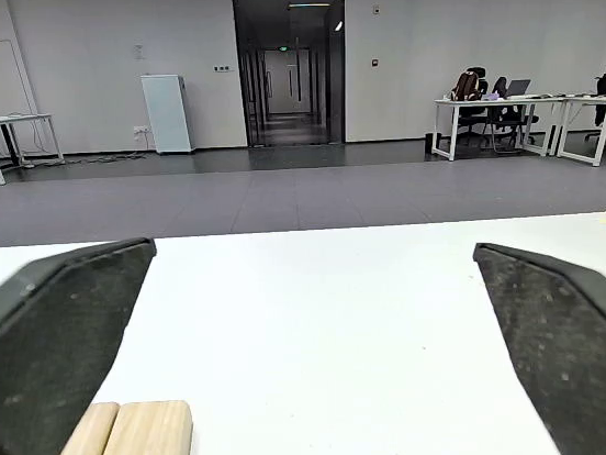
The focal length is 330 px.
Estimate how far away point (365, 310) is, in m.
0.288
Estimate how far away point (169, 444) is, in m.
0.162
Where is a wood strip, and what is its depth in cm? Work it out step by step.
Location: (150, 434)
Edge pixels: (111, 434), (191, 434)
Size in pixels = 191 - 111 = 80 px
Actual size ≈ 4.0 cm
Distance = focal length * actual size / size in pixels = 330 * 4.0 / 80 = 16.5 cm
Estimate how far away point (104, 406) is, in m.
0.194
